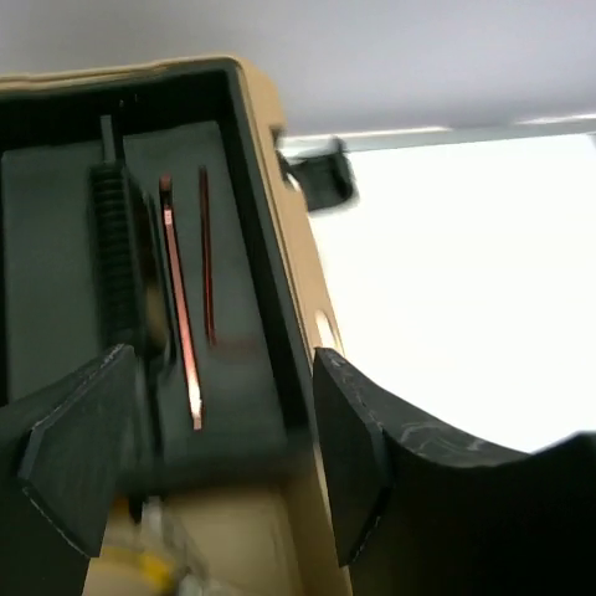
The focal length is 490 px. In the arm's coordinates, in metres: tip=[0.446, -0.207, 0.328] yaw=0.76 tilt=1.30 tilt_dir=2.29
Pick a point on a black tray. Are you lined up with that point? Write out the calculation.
Black tray: pixel (50, 248)
Spot straight below the gripper: (199, 439)
Error right in the image ~ -0.113 m
Error up in the image ~ 0.132 m
Image right, in the arm's axes = (cos(yaw), sin(yaw)) = (cos(0.76), sin(0.76)) = (0.725, 0.689)
Image up, in the arm's axes = (-sin(yaw), cos(yaw)) = (-0.689, 0.725)
Move = error right * image right + error up * image up = -0.113 * (0.725, 0.689) + 0.132 * (-0.689, 0.725) = (-0.173, 0.018) m
Target = tip + move = (0.446, -0.207) + (-0.173, 0.018) = (0.273, -0.189) m
Length of the move = sqrt((-0.173)**2 + 0.018**2) = 0.174 m
Lined up (within 0.02 m)? 0.174 >= 0.02, so no
